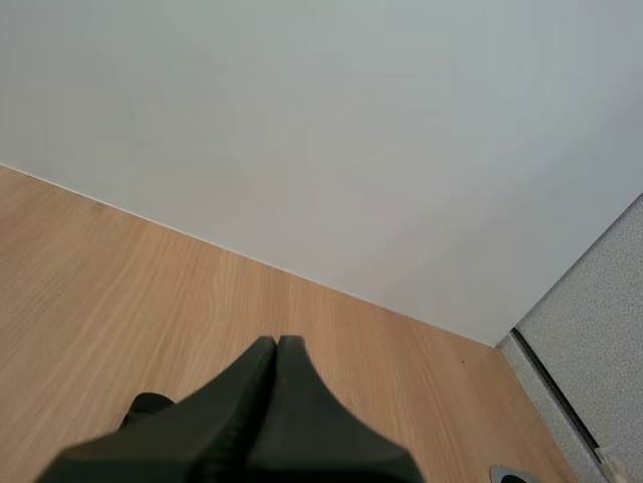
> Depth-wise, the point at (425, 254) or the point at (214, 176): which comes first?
point at (214, 176)
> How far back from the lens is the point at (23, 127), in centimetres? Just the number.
36.1
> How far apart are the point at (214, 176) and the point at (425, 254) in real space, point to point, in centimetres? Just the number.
25.3
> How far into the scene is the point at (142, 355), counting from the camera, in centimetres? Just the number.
28.6
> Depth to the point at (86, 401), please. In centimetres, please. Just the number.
24.1
